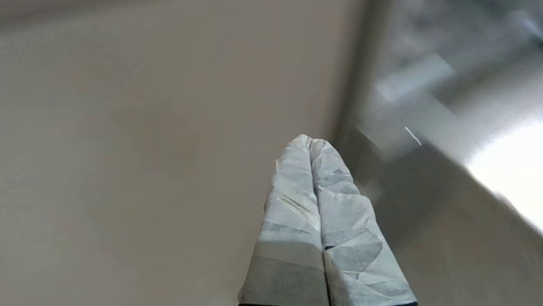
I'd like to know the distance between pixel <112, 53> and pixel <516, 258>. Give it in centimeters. Roughly 147.7 centimetres
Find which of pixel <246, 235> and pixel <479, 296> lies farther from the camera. Pixel <479, 296>
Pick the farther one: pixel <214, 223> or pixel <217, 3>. Pixel <214, 223>
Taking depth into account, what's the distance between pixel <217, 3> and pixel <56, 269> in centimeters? Roughly 31.9 centimetres
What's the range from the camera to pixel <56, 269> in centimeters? Roughly 36.3 centimetres
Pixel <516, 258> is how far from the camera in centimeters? Roughly 121.3 centimetres
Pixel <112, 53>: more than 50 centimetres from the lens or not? Nope
